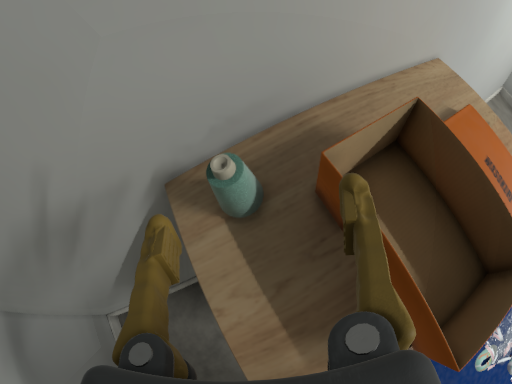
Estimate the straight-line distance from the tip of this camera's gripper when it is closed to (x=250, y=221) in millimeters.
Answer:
220

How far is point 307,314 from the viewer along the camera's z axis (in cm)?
28.5

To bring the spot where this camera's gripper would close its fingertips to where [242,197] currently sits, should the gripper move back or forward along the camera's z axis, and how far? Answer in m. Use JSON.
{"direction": "forward", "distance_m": 0.161}

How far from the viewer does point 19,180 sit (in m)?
0.216

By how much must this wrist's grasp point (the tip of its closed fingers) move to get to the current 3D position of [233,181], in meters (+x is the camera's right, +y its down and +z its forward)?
(-0.025, -0.026, 0.132)

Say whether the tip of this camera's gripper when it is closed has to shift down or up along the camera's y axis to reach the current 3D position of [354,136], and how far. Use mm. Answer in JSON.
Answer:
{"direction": "up", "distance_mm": 80}

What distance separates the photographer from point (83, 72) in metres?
0.178

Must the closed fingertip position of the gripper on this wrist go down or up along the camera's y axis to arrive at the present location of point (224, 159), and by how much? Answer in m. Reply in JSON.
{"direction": "up", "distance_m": 0.051}

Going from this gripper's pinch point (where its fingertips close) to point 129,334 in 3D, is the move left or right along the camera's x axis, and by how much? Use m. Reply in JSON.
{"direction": "left", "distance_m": 0.044}

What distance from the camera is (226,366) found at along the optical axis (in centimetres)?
103.3

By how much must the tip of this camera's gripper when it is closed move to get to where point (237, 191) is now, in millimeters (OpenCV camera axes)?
(-22, -14, 146)

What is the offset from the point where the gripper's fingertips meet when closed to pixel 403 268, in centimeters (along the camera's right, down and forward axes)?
(14.7, 6.2, 5.1)

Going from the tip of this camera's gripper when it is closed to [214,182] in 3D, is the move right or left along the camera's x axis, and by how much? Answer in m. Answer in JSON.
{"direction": "left", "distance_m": 0.049}

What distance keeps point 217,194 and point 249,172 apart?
0.050 m

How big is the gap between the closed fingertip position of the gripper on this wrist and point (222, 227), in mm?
231

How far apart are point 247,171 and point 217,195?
0.050m

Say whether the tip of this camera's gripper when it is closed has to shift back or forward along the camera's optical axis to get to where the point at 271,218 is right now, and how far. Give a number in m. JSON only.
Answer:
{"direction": "forward", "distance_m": 0.214}

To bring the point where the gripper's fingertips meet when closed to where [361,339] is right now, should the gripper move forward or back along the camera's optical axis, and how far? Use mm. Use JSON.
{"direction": "back", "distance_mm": 90}

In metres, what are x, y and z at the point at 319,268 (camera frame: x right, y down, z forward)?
(0.091, 0.110, 0.308)

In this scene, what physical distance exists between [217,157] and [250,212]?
0.106 metres
